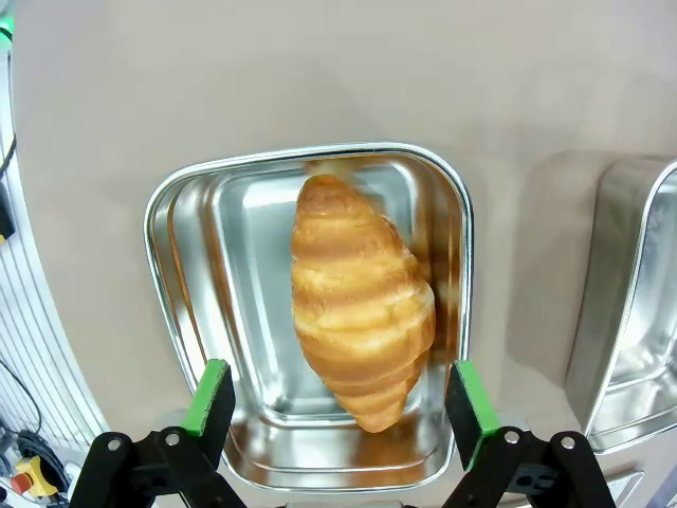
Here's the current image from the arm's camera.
- depth order point (262, 225) vs the croissant near (360, 307) - farther: Point (262, 225)
- camera-to-steel container near (196, 266) distance: 17.7 centimetres
- viewer distance to point (520, 65): 15.8 centimetres
- closer one (point (579, 124), point (88, 308)): Point (579, 124)
- farther object (point (641, 428) | point (636, 247)): Point (641, 428)
- spatial distance the steel container near (196, 266) to point (372, 297): 8.6 centimetres
- estimated depth of point (372, 297): 16.2 centimetres
